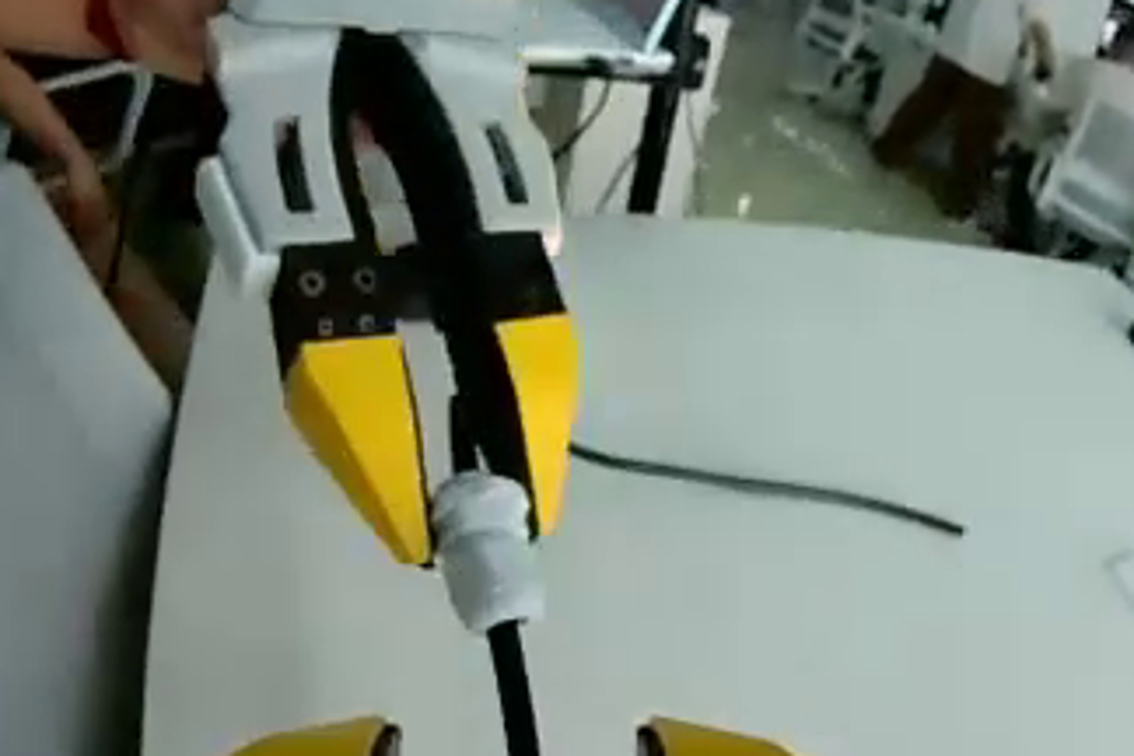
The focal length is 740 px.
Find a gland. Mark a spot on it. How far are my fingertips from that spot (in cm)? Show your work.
Where the fingertips would meet: pixel (510, 711), depth: about 12.5 cm
Gland: pixel (491, 530), depth: about 14.2 cm
Forward = object depth - fingertip depth = 14.2 - 12.5 = 1.7 cm
Right of the fingertips: about -0.3 cm
Down from the fingertips: about -3.1 cm
Straight-line distance = sqrt(forward^2 + right^2 + down^2) = sqrt(1.7^2 + (-0.3)^2 + (-3.1)^2) = 3.5 cm
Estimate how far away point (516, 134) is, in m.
0.186
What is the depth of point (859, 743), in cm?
27.3
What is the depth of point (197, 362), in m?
0.425
